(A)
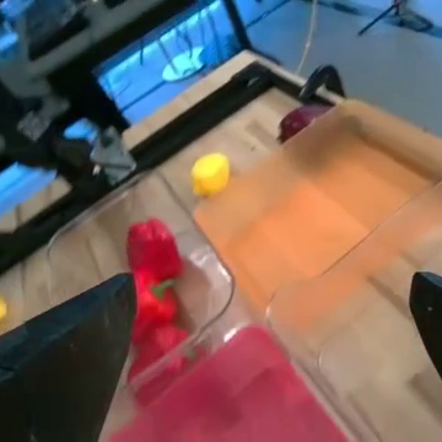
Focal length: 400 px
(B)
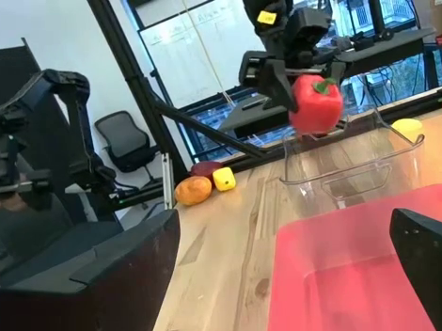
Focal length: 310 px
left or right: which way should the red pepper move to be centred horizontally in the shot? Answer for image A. Right
